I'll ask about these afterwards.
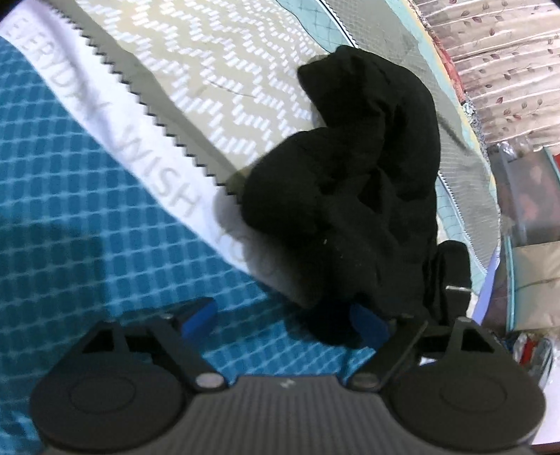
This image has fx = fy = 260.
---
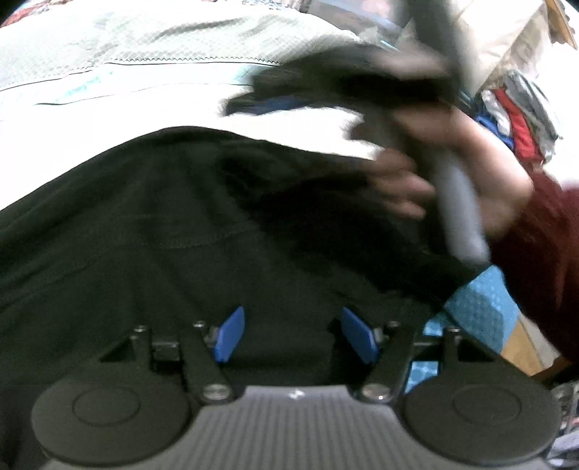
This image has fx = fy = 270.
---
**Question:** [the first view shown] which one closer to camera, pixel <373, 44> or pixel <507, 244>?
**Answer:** Pixel <373, 44>

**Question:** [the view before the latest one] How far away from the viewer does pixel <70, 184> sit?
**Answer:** 10.6 centimeters

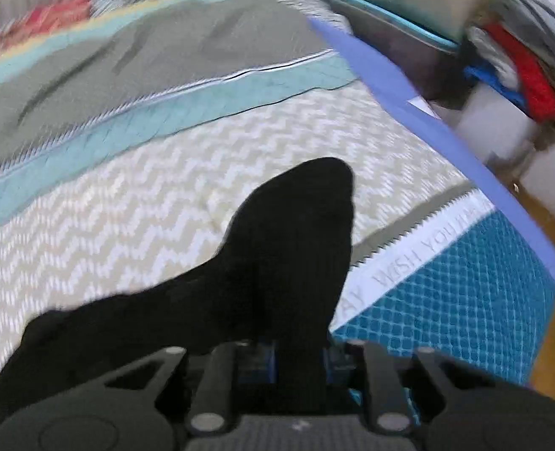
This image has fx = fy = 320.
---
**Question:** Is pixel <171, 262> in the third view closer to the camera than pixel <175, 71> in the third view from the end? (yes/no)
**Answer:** No

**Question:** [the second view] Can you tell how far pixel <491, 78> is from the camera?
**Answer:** 50.5 centimeters

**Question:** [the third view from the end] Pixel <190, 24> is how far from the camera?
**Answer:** 17.9 centimeters

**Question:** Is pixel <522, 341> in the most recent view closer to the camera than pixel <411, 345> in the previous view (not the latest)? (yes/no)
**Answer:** No

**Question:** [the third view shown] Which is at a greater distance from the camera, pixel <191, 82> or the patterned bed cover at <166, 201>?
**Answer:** Pixel <191, 82>

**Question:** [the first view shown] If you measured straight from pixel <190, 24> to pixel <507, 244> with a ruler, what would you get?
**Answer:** 120.3 centimeters

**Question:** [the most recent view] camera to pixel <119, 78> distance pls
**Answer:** 44.6 centimeters

